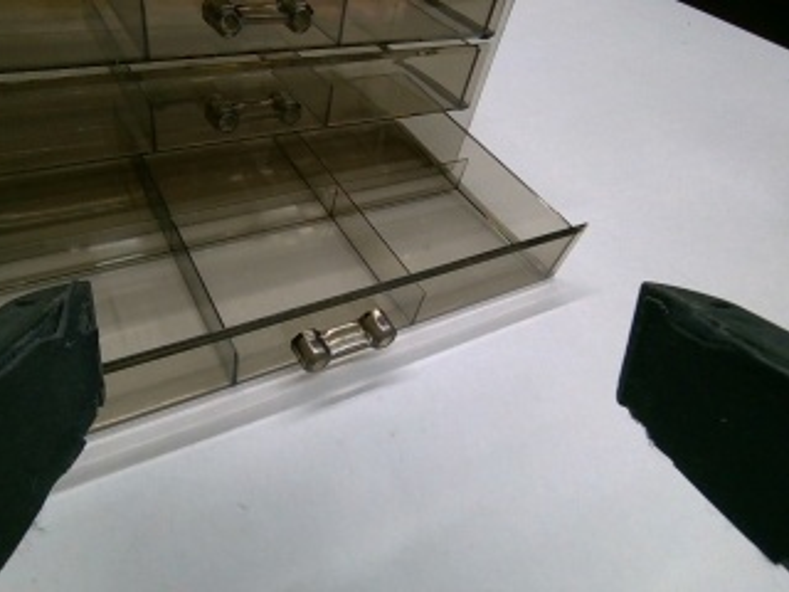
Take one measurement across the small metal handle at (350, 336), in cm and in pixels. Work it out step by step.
Physical size ~ 3.4 cm
Edge pixels: (297, 356), (390, 322)
Size in the image = sqrt((390 - 297)**2 + (356 - 322)**2) = 99 px
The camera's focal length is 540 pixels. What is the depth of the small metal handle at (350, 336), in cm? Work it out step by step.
Depth = focal length * physical size / size in the image = 540 * 3.4 / 99 = 18.5 cm
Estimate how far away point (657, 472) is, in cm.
17.8
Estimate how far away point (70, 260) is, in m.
0.202
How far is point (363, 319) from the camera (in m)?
0.179
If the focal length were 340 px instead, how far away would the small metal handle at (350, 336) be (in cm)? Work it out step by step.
Depth = focal length * physical size / size in the image = 340 * 3.4 / 99 = 11.7 cm
